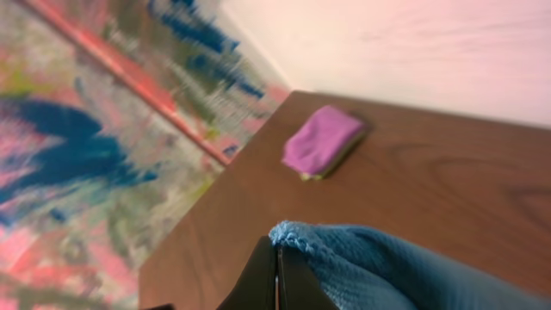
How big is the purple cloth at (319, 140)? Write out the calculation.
Physical size ≈ 16.6 cm
Edge pixels: (293, 169), (345, 113)
Size in pixels = √((345 - 293)² + (169 - 113)²) = 76 px
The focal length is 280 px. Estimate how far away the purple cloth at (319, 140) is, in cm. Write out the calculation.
Distance = focal length × physical size / size in pixels = 280 × 16.6 / 76 = 61.2 cm
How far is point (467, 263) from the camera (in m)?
0.332
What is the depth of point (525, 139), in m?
0.374
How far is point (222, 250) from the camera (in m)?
0.687
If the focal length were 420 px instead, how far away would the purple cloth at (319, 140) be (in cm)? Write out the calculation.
Distance = focal length × physical size / size in pixels = 420 × 16.6 / 76 = 91.7 cm
